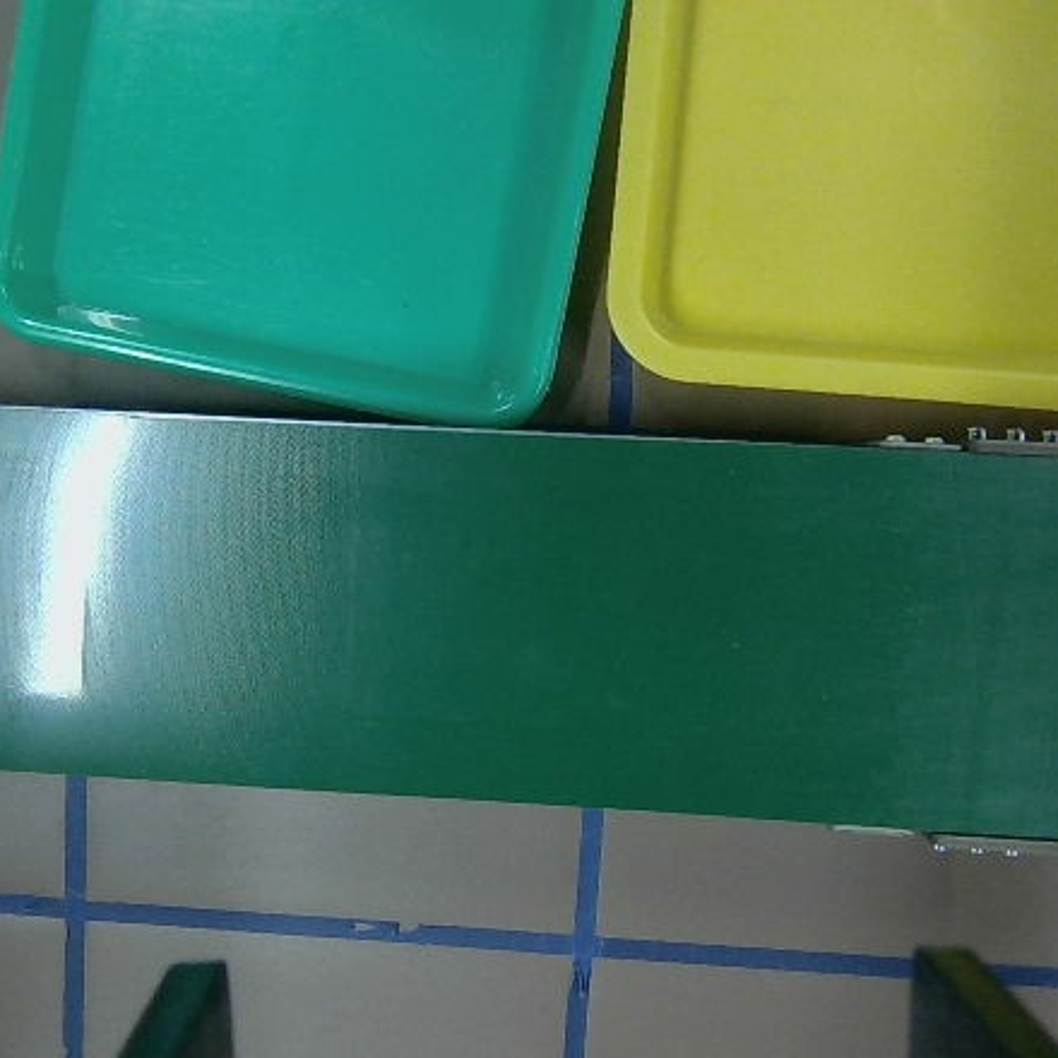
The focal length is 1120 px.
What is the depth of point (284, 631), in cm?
44.8
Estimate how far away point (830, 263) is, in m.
0.49
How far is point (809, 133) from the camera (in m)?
0.48
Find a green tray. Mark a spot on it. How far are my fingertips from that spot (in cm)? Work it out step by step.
Where the fingertips would meet: at (563, 979), depth ~ 16.0 cm
Green tray: at (308, 198), depth ~ 49.8 cm
Ahead = object depth - fingertip depth = 49.8 - 16.0 = 33.8 cm
Right of the fingertips ~ -8.8 cm
Down from the fingertips ~ -22.6 cm
Distance = sqrt(ahead**2 + right**2 + down**2) = sqrt(33.8**2 + (-8.8)**2 + (-22.6)**2) = 41.6 cm
